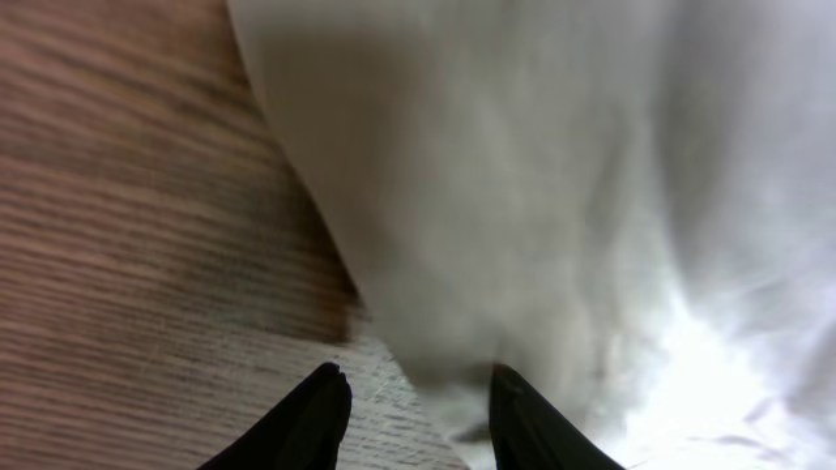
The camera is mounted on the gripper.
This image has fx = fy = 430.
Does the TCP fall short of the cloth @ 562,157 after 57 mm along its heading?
no

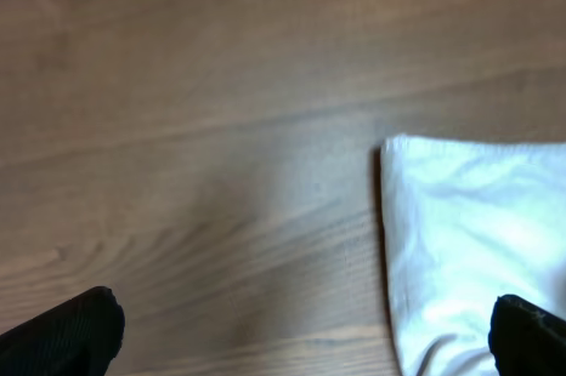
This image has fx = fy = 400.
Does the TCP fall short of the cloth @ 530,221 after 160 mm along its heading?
yes

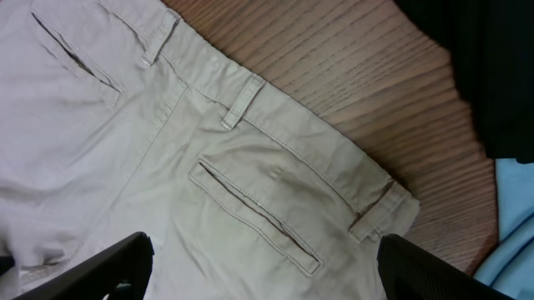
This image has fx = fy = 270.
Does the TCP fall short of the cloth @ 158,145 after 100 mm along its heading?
yes

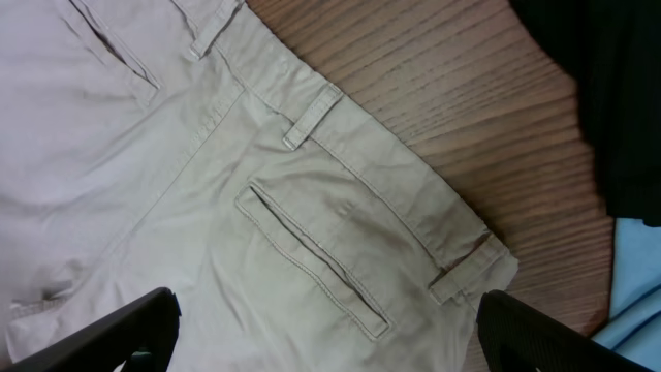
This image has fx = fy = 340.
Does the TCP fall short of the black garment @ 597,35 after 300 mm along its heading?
no

